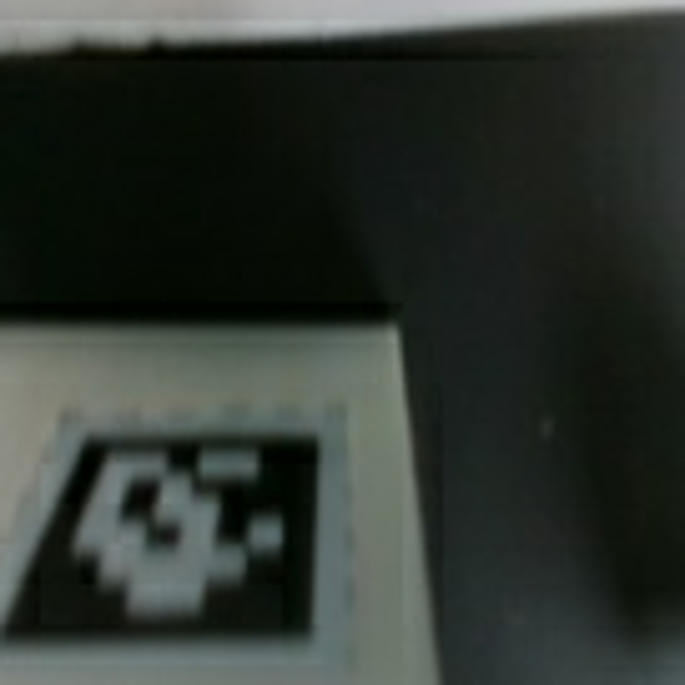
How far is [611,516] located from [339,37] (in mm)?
43

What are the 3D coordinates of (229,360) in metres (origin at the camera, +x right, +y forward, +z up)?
(-0.011, 0.081, -0.001)

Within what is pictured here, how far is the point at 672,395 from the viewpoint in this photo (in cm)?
8.8

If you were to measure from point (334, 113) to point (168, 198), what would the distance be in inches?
0.72

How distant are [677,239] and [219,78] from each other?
0.05m

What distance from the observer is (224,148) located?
8.4cm

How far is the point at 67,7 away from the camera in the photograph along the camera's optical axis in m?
0.08

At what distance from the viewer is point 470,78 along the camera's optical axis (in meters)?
0.08

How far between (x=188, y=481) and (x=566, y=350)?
4.4 centimetres

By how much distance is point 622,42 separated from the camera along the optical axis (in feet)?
0.27

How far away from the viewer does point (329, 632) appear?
53mm

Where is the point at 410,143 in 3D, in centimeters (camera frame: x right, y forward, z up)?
(0.7, 8.4, 1.2)

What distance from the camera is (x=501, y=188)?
0.09 m

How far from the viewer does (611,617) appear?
0.304ft

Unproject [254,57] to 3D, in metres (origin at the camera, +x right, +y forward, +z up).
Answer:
(-0.009, 0.083, 0.016)

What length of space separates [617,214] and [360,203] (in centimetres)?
2.8

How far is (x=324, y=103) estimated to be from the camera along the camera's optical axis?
83mm

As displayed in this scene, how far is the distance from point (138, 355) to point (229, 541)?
0.03 meters
